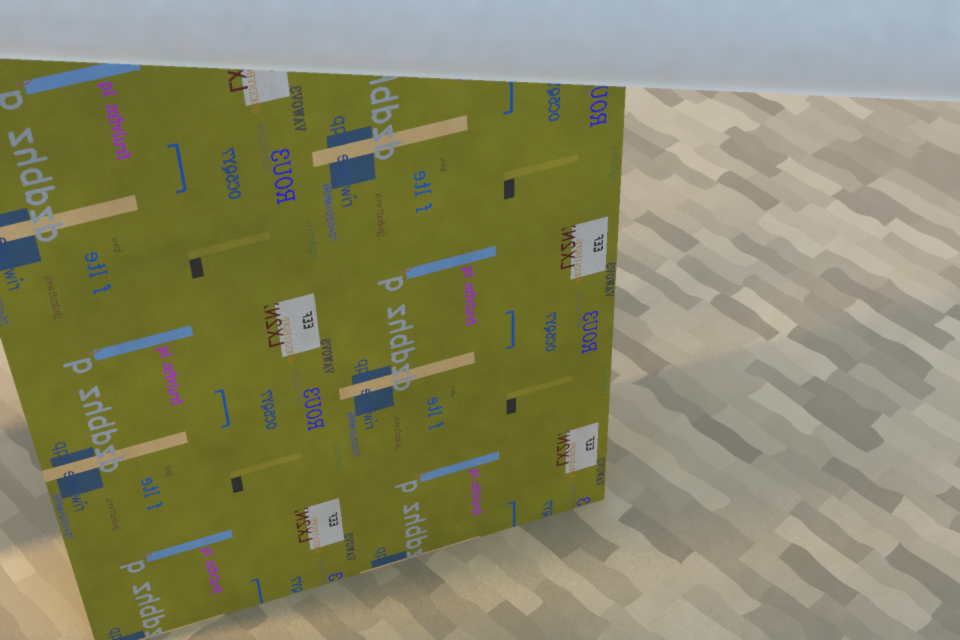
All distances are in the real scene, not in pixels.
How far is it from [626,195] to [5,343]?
373mm

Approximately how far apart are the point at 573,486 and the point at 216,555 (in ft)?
0.468

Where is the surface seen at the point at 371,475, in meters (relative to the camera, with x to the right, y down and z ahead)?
(-0.040, 0.057, 0.604)

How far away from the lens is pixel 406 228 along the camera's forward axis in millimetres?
530

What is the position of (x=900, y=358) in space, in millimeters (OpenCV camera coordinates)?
(183, 17, 719)

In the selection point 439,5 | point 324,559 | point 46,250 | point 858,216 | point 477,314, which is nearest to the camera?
point 439,5

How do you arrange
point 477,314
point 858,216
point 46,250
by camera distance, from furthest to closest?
point 858,216, point 477,314, point 46,250

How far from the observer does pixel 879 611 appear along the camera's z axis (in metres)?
0.624

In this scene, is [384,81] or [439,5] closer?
[439,5]

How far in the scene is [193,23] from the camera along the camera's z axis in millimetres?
310

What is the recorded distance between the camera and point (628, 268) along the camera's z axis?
0.763 m

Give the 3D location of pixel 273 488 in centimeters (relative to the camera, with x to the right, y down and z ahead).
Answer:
(-7.4, 6.0, 59.0)

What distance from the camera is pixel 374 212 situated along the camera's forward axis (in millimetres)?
520

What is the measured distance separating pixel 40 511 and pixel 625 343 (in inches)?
10.14

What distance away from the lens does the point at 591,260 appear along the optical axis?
570 millimetres

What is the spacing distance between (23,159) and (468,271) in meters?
0.156

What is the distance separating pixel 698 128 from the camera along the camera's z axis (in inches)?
32.96

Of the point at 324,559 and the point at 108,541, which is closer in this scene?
the point at 108,541

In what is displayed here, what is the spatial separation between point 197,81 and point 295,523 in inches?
7.91

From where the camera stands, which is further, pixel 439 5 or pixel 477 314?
pixel 477 314

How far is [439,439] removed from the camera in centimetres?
60.4

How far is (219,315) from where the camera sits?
0.526 m

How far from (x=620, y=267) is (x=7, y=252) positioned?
0.348m
